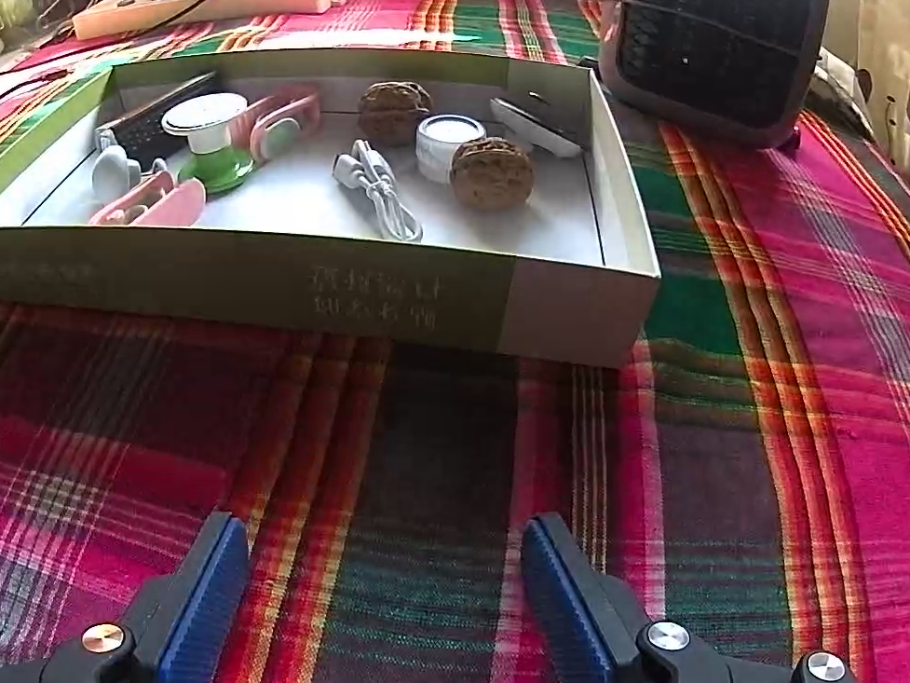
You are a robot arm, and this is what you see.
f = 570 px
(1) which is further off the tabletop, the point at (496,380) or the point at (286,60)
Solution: The point at (286,60) is higher.
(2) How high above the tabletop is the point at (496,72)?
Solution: Its height is 1.2 in.
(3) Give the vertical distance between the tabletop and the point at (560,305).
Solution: Its height is 0.9 in.
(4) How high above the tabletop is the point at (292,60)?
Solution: Its height is 1.2 in.
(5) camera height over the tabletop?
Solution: It's 4.8 in up.
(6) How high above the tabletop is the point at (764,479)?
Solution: Its height is 0.0 in.
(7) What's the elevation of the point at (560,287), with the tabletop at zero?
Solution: Its height is 1.1 in.
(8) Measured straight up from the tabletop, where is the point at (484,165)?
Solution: Its height is 0.9 in.
